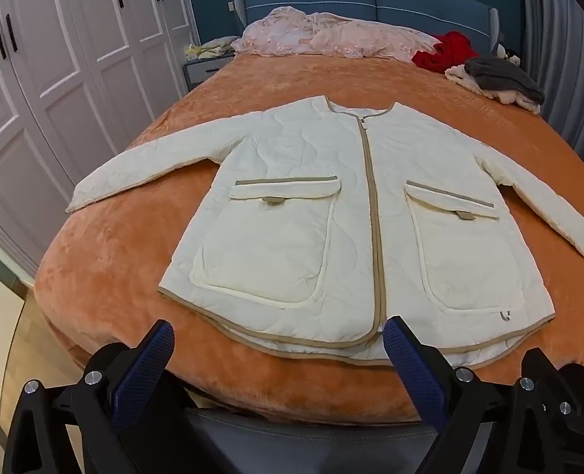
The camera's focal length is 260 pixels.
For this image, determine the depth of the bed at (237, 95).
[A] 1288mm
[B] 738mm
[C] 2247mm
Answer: [B] 738mm
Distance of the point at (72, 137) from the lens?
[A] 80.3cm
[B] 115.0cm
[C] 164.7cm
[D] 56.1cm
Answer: [A] 80.3cm
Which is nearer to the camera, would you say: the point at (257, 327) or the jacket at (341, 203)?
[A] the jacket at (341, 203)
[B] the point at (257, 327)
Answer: [B] the point at (257, 327)
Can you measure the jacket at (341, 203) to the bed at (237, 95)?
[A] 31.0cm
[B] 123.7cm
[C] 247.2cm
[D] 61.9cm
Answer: [D] 61.9cm
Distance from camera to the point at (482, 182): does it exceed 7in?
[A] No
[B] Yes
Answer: [B] Yes
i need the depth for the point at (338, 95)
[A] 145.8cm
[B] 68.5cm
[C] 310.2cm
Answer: [B] 68.5cm
